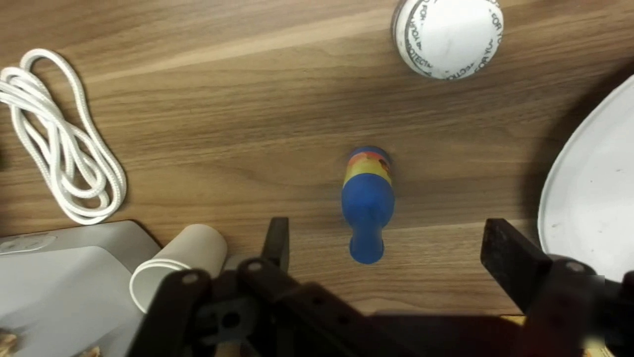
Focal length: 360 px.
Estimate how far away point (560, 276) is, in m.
0.108
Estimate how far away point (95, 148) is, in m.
0.292
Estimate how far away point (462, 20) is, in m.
0.153
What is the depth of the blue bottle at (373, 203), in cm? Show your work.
Real size ≈ 3.1 cm
Edges: (341, 207), (394, 202)
Size in pixels = √((394 - 341)² + (207 - 202)²) = 53 px
Distance = focal length · real size / size in pixels = 360 · 3.1 / 53 = 21.1 cm
